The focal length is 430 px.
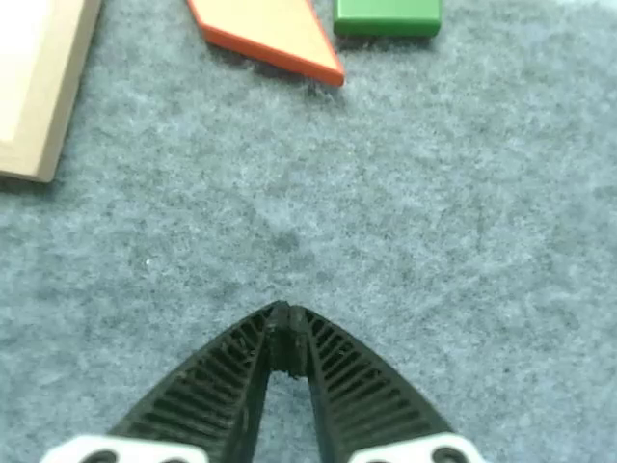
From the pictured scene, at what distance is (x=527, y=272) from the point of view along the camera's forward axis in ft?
0.458

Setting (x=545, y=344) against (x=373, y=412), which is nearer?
(x=373, y=412)

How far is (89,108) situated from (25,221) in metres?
0.041

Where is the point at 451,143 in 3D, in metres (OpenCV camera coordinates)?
(0.044, -0.029, 0.145)

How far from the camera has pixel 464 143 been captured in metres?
0.145

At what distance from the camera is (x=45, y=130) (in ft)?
0.429

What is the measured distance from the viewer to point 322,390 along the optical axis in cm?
9.0

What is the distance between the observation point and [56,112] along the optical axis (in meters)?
0.132

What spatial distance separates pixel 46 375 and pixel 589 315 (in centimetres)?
16.7

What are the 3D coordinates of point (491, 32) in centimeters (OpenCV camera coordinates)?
(5.9, -6.9, 15.1)

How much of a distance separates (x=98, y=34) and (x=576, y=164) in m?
0.165

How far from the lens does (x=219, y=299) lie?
0.134 m

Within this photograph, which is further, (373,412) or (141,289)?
(141,289)

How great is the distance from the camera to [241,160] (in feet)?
0.461

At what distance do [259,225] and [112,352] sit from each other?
58mm

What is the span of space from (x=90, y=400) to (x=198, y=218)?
62 mm

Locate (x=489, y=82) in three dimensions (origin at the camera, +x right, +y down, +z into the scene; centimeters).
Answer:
(5.7, -5.1, 14.8)

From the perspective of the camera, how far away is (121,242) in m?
0.135

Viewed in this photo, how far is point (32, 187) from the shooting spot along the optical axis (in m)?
0.136

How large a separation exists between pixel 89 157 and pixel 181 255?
0.142 feet
